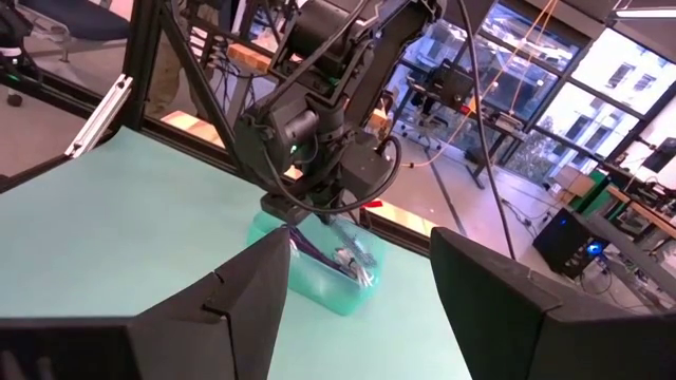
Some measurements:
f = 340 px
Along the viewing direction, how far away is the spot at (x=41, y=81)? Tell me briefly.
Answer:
The spot at (x=41, y=81) has a depth from the camera of 58.8 cm.
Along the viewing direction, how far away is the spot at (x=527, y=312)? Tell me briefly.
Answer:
The spot at (x=527, y=312) has a depth from the camera of 6.4 cm.
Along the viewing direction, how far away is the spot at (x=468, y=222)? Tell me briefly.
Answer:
The spot at (x=468, y=222) has a depth from the camera of 292.7 cm.
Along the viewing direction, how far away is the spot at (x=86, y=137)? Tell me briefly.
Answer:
The spot at (x=86, y=137) has a depth from the camera of 50.1 cm.
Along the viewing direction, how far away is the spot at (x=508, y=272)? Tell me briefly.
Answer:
The spot at (x=508, y=272) has a depth from the camera of 7.4 cm.
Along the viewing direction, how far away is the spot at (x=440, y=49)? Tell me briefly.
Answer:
The spot at (x=440, y=49) has a depth from the camera of 382.1 cm.
